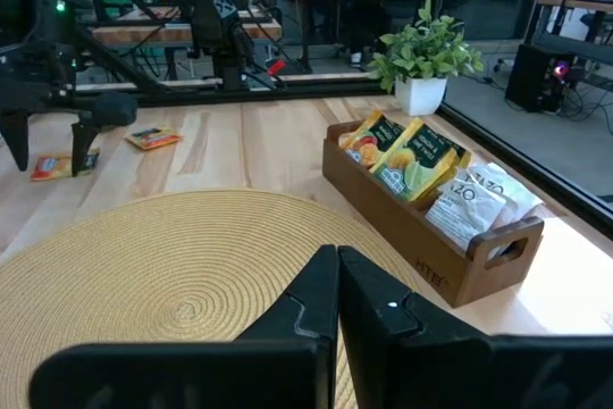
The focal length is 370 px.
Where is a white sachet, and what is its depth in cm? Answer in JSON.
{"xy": [467, 206], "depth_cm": 29.6}
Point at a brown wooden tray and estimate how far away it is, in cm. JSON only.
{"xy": [464, 276], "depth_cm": 27.7}
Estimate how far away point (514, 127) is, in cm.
298.1
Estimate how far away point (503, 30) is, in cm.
435.3
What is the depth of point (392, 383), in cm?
5.9
